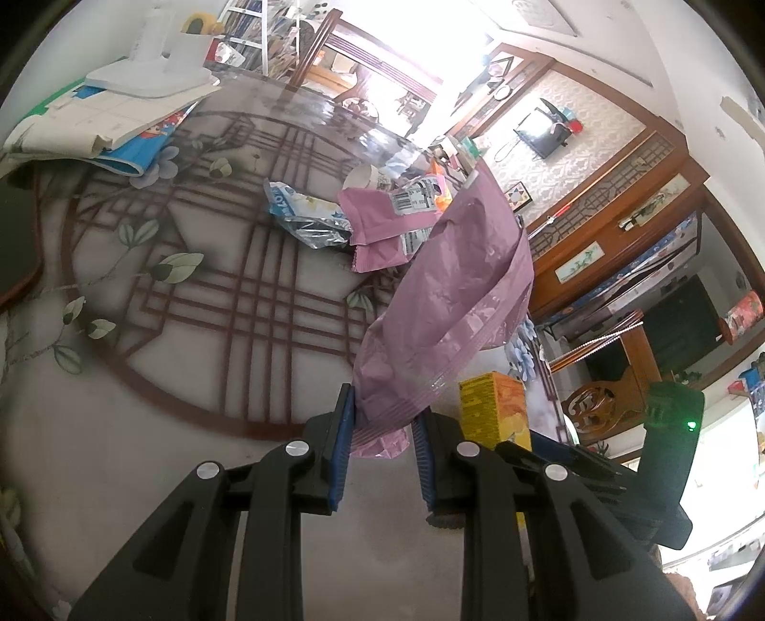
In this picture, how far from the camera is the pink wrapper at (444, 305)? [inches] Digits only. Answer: 3.5
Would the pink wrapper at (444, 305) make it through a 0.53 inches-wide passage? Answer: No
